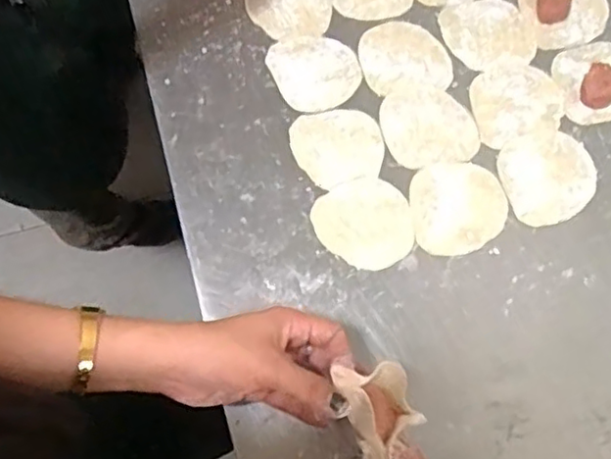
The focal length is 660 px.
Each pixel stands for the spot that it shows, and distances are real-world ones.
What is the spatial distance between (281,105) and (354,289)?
0.565 ft

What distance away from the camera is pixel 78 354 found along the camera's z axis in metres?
0.376

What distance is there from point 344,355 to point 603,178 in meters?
0.279

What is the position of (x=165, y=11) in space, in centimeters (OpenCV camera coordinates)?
(-12.5, -19.6, 58.9)

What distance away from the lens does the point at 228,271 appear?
1.677 feet

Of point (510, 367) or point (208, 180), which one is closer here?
point (510, 367)

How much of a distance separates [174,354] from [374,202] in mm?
217

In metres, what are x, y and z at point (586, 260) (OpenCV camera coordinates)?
(0.221, 0.024, 0.517)

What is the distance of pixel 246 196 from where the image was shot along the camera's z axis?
0.535m

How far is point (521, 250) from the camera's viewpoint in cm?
51.7

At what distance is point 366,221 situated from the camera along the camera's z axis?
0.524m

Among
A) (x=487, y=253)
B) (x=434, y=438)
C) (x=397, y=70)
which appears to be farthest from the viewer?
(x=397, y=70)

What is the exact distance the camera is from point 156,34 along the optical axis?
1.896 ft

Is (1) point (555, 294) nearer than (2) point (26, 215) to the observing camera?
Yes

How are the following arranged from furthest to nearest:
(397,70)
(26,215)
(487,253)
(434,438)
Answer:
(26,215)
(397,70)
(487,253)
(434,438)

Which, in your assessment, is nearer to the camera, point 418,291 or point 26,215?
point 418,291

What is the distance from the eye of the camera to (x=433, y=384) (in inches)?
19.04

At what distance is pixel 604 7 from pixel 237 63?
337mm

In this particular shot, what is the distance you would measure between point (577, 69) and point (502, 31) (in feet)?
0.239

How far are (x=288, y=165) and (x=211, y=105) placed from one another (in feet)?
0.286

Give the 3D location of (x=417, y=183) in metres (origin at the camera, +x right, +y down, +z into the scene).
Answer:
(0.092, -0.037, 0.536)

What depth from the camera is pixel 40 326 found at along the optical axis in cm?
36.8

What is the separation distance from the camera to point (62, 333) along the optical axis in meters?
0.372
